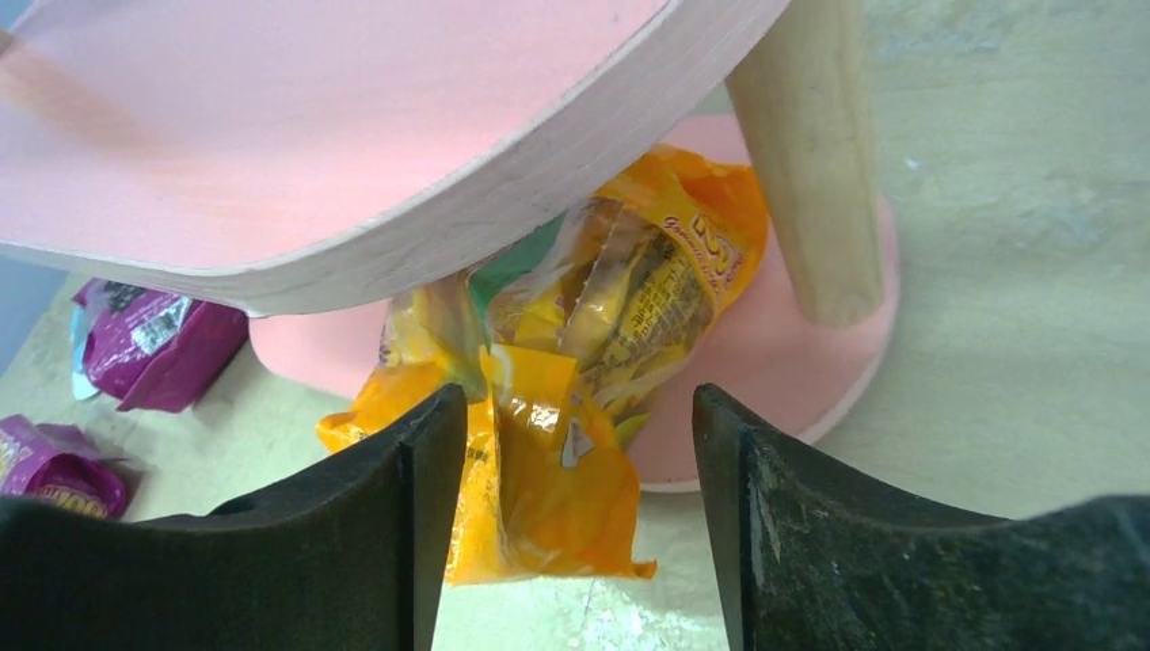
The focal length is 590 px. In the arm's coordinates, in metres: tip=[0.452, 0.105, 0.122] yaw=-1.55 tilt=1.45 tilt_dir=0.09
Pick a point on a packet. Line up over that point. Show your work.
Packet: pixel (564, 324)
Spot straight below the gripper: (579, 395)
Offset right in the picture ≈ -0.002 m
Offset up in the picture ≈ 0.019 m
Picture right, in the arm's axes = (cos(yaw), sin(yaw)) = (cos(-1.55), sin(-1.55)) = (0.021, -1.000)
Picture up, in the arm's axes = (-sin(yaw), cos(yaw)) = (1.000, 0.021)
Move = offset right × picture right + offset up × picture up = -0.002 × (0.021, -1.000) + 0.019 × (1.000, 0.021) = (0.019, 0.002) m
New position = tip + move = (0.452, 0.105) + (0.019, 0.002) = (0.471, 0.107) m
Length of the move = √(0.019² + 0.002²) = 0.019 m
Already lined up (within 0.02 m)? 0.019 < 0.02, so yes
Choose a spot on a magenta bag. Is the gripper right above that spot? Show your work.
Magenta bag: pixel (166, 338)
Spot straight below the gripper: (579, 395)
Offset right in the picture ≈ -0.323 m
Offset up in the picture ≈ 0.127 m
Picture right, in the arm's axes = (cos(yaw), sin(yaw)) = (cos(-1.55), sin(-1.55)) = (0.021, -1.000)
Picture up, in the arm's axes = (-sin(yaw), cos(yaw)) = (1.000, 0.021)
Move = offset right × picture right + offset up × picture up = -0.323 × (0.021, -1.000) + 0.127 × (1.000, 0.021) = (0.120, 0.326) m
New position = tip + move = (0.452, 0.105) + (0.120, 0.326) = (0.572, 0.431) m
Length of the move = √(0.120² + 0.326²) = 0.347 m
Lined up (within 0.02 m)? 0.347 ≥ 0.02, so no
